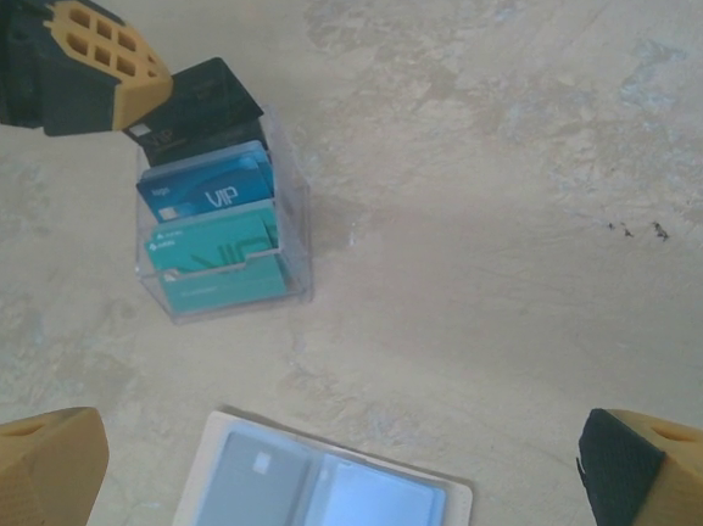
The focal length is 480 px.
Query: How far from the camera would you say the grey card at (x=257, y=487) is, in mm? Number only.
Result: 272
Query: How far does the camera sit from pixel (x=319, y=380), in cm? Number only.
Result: 29.4
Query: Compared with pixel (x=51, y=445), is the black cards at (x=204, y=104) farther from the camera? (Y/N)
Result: Y.
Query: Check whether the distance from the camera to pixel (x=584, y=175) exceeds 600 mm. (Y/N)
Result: N.
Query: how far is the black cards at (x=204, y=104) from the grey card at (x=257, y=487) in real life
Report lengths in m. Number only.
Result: 0.231
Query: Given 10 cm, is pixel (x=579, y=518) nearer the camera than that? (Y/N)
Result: N.
